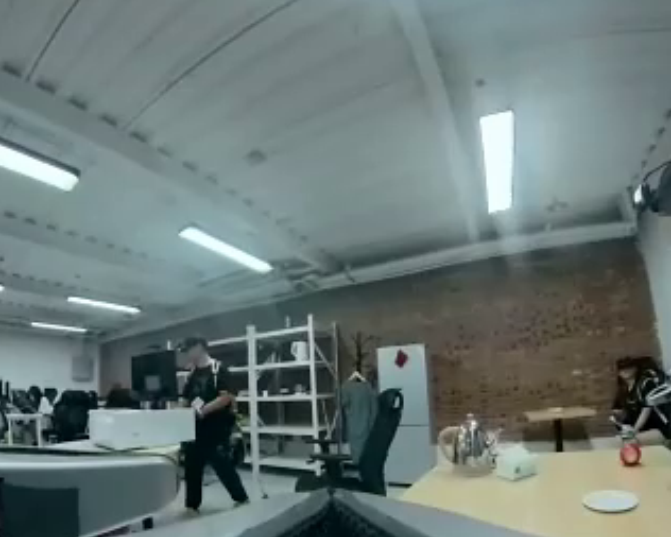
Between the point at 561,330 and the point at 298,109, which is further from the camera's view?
the point at 561,330

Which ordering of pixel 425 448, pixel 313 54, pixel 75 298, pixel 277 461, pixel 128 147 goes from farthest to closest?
1. pixel 75 298
2. pixel 277 461
3. pixel 425 448
4. pixel 128 147
5. pixel 313 54

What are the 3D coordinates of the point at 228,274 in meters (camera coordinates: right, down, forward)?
(-1.540, 0.061, 4.542)

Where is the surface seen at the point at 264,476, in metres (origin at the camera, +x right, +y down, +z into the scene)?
(-0.898, 2.527, 3.363)

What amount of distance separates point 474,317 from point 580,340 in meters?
1.191

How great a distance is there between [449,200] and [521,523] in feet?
9.723

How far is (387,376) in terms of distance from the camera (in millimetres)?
3141

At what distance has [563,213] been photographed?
3.260 m

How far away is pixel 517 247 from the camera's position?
3271 mm

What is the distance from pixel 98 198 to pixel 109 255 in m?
1.189

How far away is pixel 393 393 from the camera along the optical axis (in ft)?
6.604

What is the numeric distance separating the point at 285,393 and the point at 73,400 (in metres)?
2.660

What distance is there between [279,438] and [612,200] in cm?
511.0

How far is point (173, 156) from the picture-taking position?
7.608ft

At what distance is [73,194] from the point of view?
8.128ft

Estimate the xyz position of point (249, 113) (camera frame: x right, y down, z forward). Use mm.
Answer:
(-548, -1022, 2043)

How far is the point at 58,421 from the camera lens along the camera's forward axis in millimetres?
2766

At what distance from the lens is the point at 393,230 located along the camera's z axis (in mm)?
3744

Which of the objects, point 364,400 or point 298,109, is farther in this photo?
point 364,400

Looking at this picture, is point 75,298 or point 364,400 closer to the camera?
point 364,400

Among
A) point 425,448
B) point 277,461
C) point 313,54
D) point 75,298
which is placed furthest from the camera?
point 75,298

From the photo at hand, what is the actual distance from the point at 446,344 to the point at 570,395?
1.461 m

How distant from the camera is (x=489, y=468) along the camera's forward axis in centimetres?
100.0
